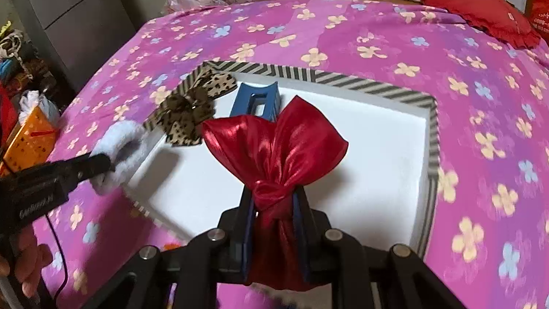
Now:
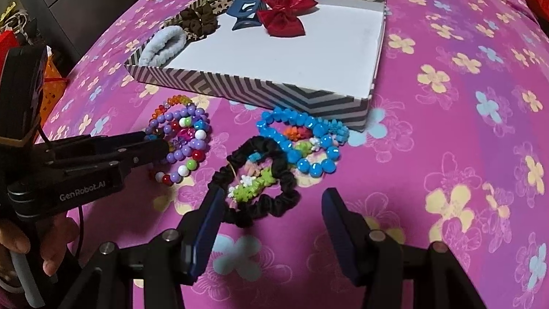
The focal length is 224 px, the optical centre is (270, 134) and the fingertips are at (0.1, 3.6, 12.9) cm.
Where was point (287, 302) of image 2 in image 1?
out of view
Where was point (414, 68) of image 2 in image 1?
[452, 229]
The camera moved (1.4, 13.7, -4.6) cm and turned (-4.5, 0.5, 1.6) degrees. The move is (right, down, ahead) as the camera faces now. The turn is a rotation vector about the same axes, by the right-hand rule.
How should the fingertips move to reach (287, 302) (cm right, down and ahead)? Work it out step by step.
Same point in image 1: out of view, so can't triangulate
Estimated depth ≈ 10.9 cm
Right of the camera ≈ 1.0 cm
Down from the camera ≈ 10.3 cm
From the fingertips = (right, down, depth) - fingertips = (1.0, 10.3, 10.9) - (0.1, 3.6, 12.9) = (0.9, 6.7, -2.0) cm
Is that point where the fingertips would close? no
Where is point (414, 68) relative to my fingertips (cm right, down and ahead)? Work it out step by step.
Same point in image 1: (452, 229)
Lens distortion: too large to triangulate
Estimated depth ≈ 19.2 cm
Right of the camera ≈ 15.0 cm
Down from the camera ≈ -6.9 cm
From the fingertips = (right, down, depth) - fingertips = (15.0, -6.9, 19.2) - (0.1, 3.6, 12.9) = (14.9, -10.5, 6.3) cm
Is that point where the fingertips would close? no
